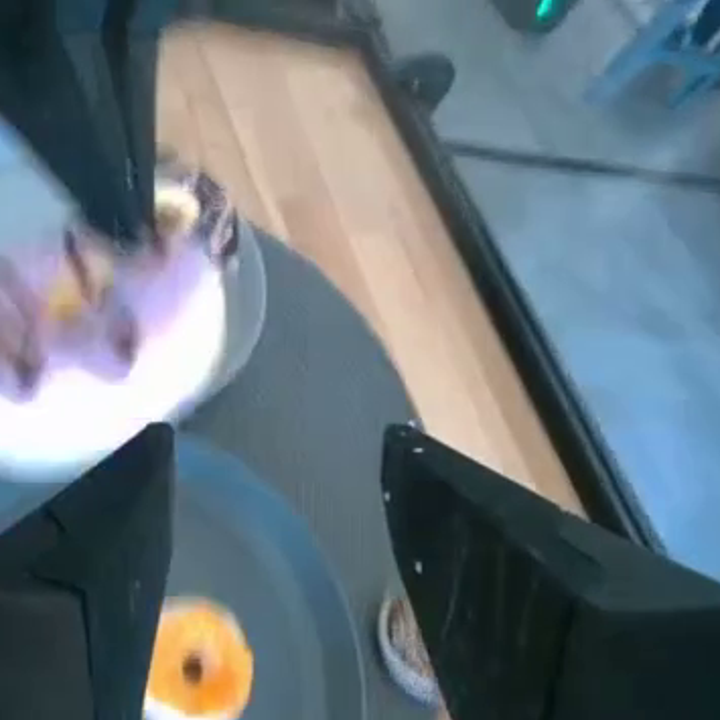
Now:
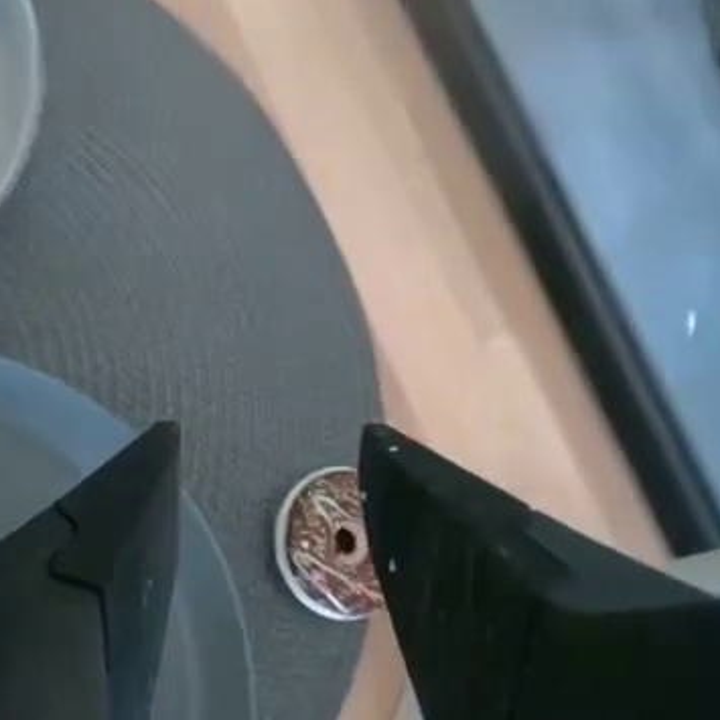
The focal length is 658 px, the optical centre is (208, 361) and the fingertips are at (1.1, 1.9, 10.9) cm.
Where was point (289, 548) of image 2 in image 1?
[389, 640]
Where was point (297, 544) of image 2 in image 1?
[397, 635]
